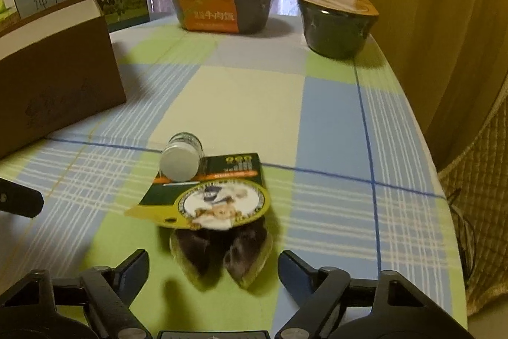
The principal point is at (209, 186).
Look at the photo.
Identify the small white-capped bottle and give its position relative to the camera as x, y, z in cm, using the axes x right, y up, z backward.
-2.4, 2.4, -21.5
